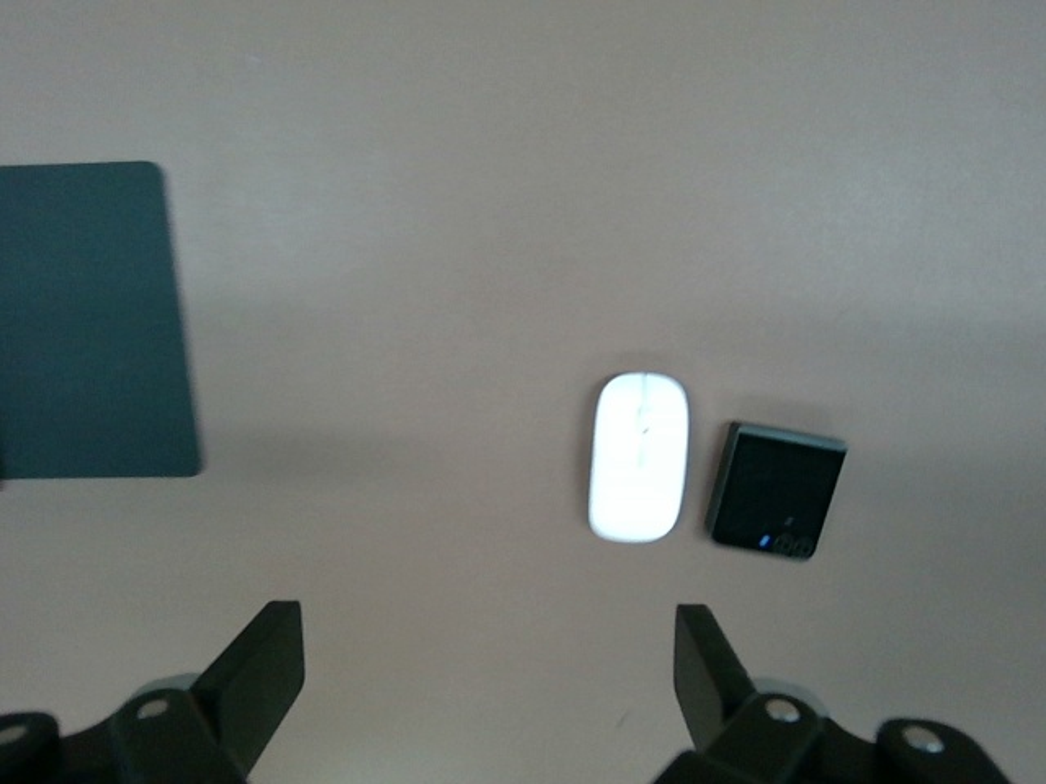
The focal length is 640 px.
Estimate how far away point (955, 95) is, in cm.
37.1
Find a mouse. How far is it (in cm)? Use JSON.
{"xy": [636, 454], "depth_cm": 39.6}
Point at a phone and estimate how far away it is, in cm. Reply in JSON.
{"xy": [777, 489], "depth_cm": 40.8}
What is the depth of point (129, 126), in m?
0.393
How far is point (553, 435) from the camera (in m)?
0.422
